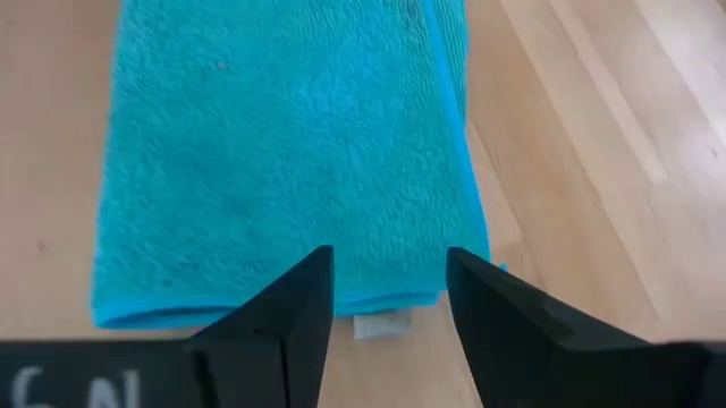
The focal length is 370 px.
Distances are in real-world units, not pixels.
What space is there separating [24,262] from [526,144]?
8.16 inches

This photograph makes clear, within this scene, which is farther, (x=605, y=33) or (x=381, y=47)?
(x=605, y=33)

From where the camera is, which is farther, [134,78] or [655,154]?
[655,154]

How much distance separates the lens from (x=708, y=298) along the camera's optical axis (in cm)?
16.7

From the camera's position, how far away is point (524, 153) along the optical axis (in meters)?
0.174

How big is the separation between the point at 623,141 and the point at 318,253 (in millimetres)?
175

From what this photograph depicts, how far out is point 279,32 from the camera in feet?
0.520

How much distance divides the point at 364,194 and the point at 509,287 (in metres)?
0.076

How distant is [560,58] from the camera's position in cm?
19.6

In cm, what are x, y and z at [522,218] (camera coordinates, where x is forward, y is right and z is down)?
(16.3, 7.1, 0.7)

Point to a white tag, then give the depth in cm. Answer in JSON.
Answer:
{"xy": [380, 326], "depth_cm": 13.9}

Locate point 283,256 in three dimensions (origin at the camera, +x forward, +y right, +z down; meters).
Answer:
(0.132, -0.028, 0.019)

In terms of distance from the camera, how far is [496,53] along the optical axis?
189 mm

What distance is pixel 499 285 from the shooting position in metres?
0.078

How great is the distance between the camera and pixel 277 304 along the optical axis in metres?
0.070

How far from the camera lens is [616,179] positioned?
178mm

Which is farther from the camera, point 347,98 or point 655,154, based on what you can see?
point 655,154

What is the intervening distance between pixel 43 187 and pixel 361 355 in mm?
132
